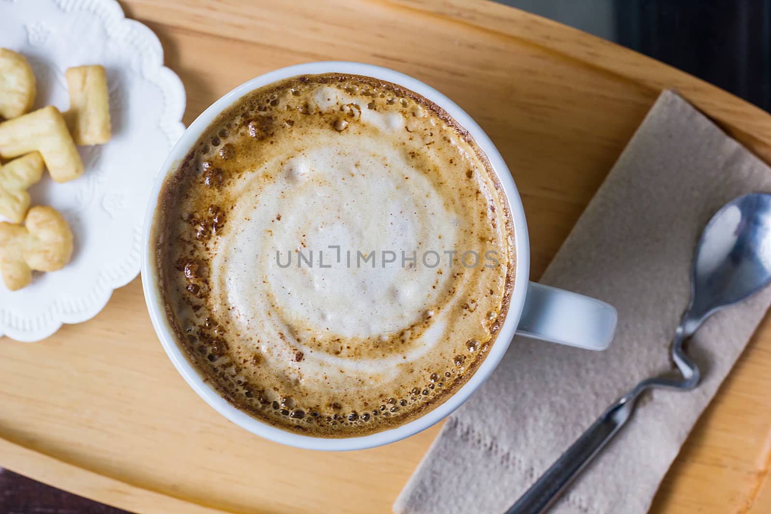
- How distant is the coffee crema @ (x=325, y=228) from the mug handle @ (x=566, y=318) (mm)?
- That's roughly 64 mm.
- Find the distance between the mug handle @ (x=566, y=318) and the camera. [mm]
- Close to 202 mm.
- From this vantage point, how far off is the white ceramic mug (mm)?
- Roughly 202 mm.
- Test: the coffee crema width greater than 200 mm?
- no
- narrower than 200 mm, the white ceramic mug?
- yes
